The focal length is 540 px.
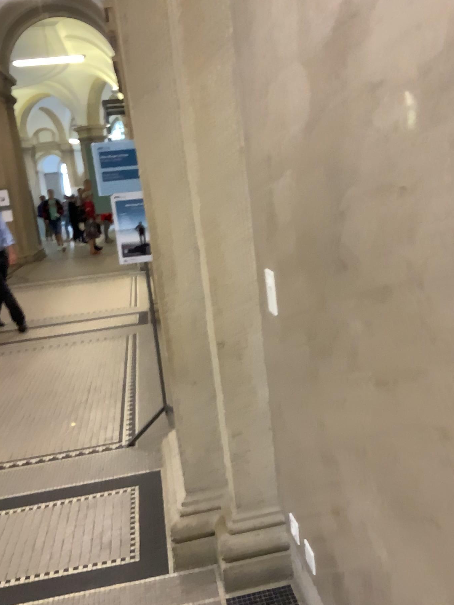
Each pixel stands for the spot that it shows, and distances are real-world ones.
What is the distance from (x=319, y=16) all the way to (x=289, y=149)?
350 mm

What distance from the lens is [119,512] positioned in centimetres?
264

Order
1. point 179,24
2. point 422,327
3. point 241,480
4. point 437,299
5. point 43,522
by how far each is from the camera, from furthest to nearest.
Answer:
point 43,522 > point 241,480 > point 179,24 > point 422,327 > point 437,299

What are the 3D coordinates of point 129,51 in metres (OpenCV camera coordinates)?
(-0.34, -0.88, 1.87)

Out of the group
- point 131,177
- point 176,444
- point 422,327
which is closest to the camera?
point 422,327

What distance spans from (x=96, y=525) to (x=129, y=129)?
1.82 metres

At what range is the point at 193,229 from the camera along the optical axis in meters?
2.04

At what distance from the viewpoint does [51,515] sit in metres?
2.69

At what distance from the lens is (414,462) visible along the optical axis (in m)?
0.90

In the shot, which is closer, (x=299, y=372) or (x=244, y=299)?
(x=299, y=372)

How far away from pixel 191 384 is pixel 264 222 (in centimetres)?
78

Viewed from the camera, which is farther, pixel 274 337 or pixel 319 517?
pixel 274 337

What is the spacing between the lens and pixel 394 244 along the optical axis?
2.79ft

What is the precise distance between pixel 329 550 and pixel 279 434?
50 cm

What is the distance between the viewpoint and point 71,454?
3282 millimetres

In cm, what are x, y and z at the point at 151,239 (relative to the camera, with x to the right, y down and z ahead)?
(-28, -23, 199)

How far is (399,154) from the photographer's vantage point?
79 cm

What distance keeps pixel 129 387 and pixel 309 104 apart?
338cm

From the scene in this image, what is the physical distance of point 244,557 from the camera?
208 centimetres

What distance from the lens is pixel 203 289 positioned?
6.56 ft

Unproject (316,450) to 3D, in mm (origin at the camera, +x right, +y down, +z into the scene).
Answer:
(249, 408, 1491)

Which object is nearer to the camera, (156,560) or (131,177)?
(156,560)

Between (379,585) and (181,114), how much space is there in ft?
5.04
